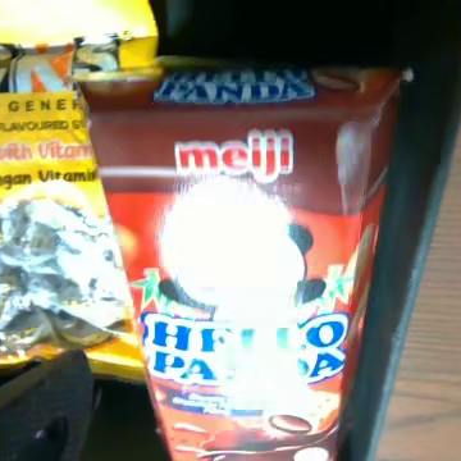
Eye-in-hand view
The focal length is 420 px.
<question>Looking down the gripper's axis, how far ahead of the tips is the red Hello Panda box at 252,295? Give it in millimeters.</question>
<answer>16 millimeters</answer>
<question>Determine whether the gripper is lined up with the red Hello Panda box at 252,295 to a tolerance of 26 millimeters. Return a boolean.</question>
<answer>True</answer>
